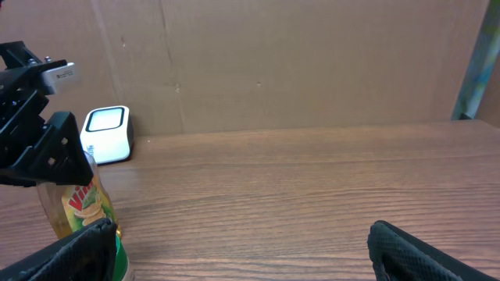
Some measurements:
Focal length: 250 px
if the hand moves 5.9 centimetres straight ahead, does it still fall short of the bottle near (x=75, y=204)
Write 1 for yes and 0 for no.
1
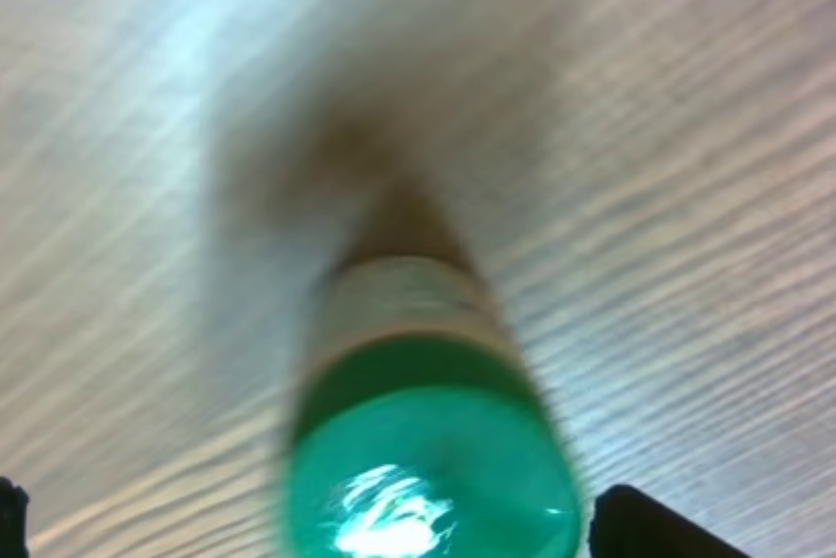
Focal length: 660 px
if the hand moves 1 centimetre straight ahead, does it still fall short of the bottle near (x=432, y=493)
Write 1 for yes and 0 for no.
1
